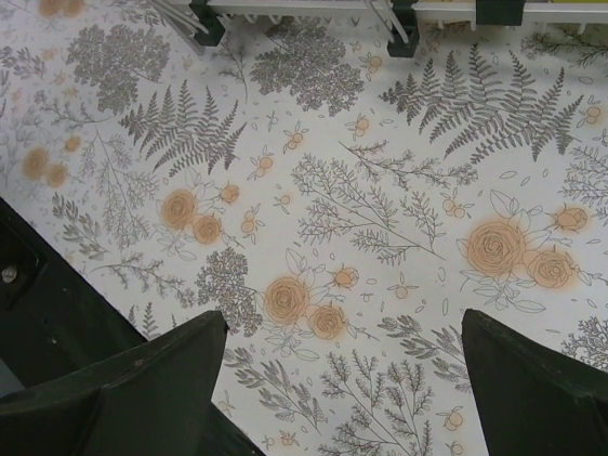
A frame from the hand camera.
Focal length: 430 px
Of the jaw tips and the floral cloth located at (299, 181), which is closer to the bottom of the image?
The jaw tips are closer to the bottom edge than the floral cloth located at (299, 181).

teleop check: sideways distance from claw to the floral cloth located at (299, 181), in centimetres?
I'd say 4.1 cm to the left.

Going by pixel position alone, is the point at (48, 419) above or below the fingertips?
In the photo, the point at (48, 419) is below the fingertips.

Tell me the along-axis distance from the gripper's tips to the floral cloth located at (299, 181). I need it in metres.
Something like 0.215 m.

